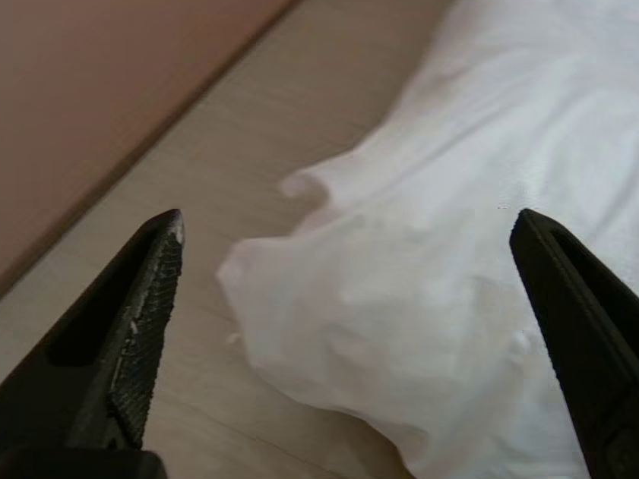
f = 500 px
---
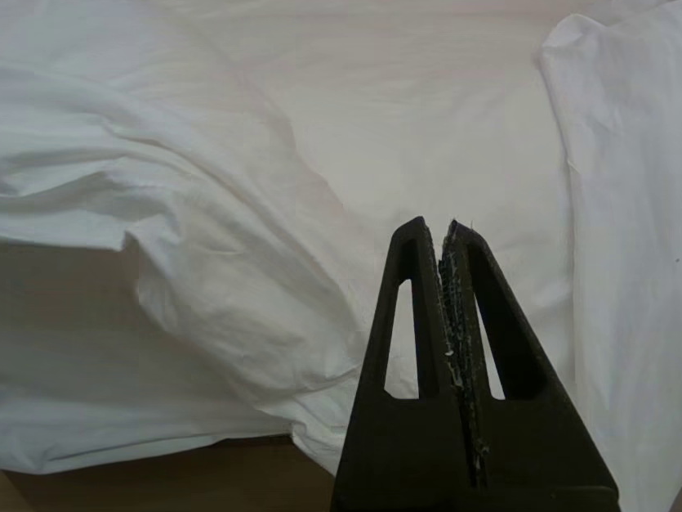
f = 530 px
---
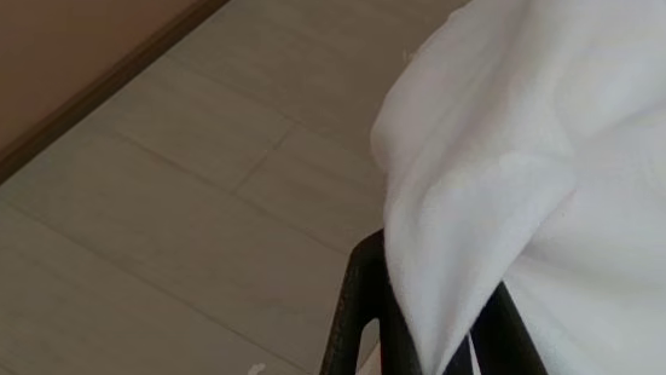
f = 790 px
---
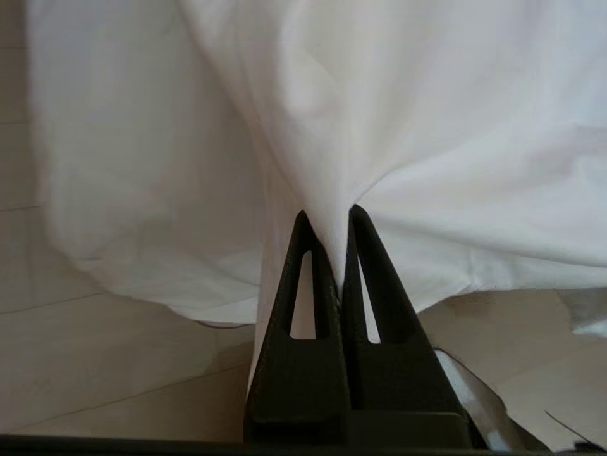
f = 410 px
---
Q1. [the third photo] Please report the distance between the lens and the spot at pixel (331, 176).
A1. About 47.9 inches.

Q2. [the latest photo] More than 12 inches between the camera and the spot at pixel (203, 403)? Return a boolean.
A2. true

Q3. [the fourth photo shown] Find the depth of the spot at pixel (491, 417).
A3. About 25.3 inches from the camera.

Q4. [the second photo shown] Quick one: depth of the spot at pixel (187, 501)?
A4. I'd say 30.3 inches.

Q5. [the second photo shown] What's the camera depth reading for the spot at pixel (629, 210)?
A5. Roughly 15.1 inches.

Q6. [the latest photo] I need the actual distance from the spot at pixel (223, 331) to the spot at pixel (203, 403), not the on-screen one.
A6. It comes to 5.4 inches.

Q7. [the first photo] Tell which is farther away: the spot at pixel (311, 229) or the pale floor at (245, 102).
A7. The pale floor at (245, 102) sits farther back.

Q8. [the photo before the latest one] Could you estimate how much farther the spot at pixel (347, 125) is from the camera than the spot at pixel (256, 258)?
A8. Roughly 8.5 inches farther from the camera.

